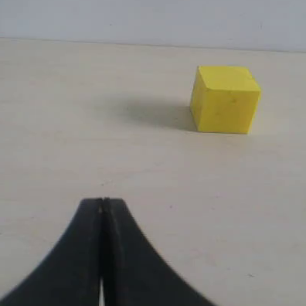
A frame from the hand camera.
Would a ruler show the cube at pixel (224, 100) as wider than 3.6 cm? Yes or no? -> Yes
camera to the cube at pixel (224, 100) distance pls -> Estimated at 42.7 cm.
